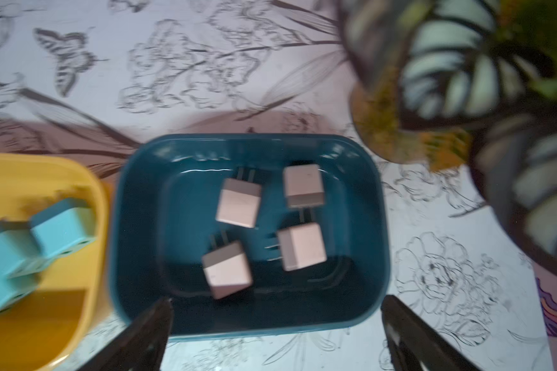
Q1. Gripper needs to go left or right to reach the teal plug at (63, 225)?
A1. left

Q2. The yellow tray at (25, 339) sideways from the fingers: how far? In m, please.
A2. left: 0.242

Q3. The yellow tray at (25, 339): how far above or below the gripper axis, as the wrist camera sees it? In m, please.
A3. down: 0.125

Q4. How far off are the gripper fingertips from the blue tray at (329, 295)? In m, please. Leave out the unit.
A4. 0.165

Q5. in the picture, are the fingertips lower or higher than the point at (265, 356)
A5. higher

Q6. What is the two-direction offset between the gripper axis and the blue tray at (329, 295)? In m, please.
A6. right: 0.057, down: 0.118

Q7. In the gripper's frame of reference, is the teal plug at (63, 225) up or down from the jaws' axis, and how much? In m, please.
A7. down: 0.039

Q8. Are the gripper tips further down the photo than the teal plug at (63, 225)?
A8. yes

